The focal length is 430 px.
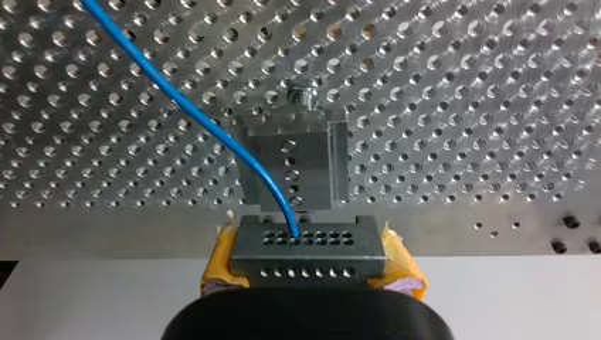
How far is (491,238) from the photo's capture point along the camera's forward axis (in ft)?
1.174

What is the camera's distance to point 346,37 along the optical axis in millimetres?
250

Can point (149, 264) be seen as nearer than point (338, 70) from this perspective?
No

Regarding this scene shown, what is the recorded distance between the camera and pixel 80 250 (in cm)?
37.4

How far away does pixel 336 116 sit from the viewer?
0.528 ft

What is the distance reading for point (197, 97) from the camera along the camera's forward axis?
0.276 m

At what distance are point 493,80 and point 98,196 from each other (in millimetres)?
295

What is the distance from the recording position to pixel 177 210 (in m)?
0.342

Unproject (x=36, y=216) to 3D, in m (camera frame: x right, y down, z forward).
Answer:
(-0.216, 0.028, 0.347)

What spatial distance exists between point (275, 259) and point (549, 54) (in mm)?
227

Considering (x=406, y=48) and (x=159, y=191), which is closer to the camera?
(x=406, y=48)

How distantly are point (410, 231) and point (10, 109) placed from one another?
1.000 feet

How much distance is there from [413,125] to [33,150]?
267 millimetres

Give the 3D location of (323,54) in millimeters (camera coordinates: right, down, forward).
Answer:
(13, -77, 256)

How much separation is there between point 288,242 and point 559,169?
0.873 feet

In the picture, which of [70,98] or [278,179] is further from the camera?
[70,98]

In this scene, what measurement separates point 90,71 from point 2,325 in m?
0.790

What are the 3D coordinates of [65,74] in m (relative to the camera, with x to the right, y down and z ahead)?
(-0.147, -0.067, 0.267)

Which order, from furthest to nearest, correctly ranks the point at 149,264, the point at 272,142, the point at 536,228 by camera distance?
the point at 149,264 > the point at 536,228 > the point at 272,142

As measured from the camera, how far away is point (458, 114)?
0.281 meters

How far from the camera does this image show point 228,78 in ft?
0.877

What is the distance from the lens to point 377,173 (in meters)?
0.315

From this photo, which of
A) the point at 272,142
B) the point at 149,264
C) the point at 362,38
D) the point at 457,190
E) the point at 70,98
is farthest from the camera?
the point at 149,264
